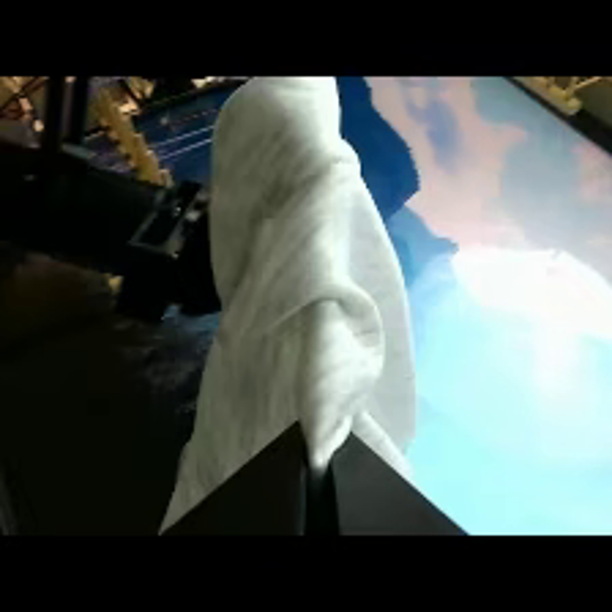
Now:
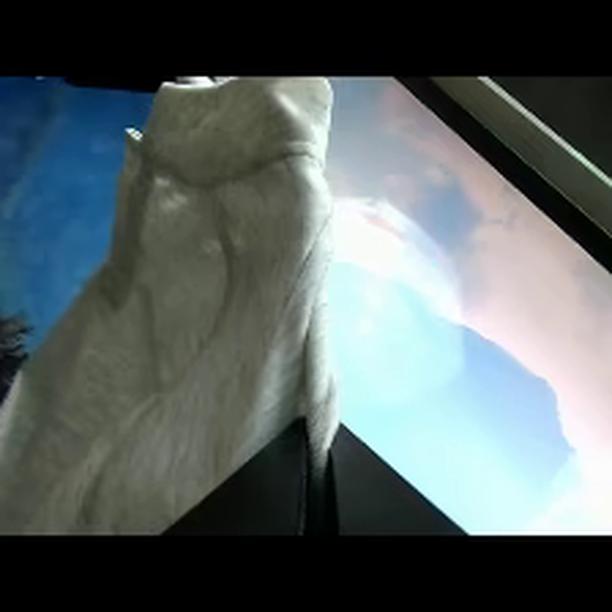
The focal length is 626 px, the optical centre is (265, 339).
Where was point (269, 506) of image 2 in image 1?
on the gripper
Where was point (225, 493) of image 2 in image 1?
on the gripper
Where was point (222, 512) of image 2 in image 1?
on the gripper
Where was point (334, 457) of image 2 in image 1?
on the gripper
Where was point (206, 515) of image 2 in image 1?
on the gripper
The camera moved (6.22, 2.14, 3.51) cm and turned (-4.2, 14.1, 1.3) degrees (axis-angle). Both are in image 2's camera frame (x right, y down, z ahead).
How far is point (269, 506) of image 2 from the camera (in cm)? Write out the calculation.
Match in image 1: it moves with the camera, so can't triangulate
Depth ~ 11.3 cm
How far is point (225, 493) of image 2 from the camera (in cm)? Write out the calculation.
Match in image 1: it moves with the camera, so can't triangulate
Depth ~ 11.9 cm
